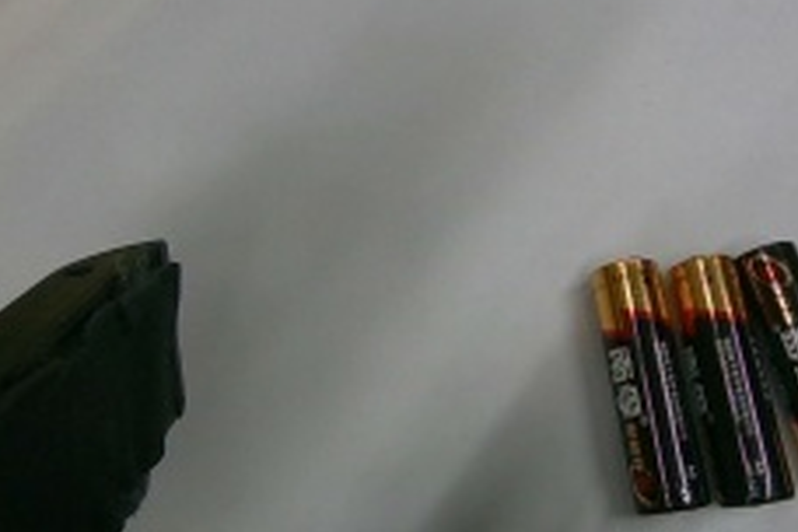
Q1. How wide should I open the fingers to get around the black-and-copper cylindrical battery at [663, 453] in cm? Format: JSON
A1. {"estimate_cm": 1.3}

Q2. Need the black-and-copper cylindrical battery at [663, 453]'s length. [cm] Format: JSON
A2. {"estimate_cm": 4.8}

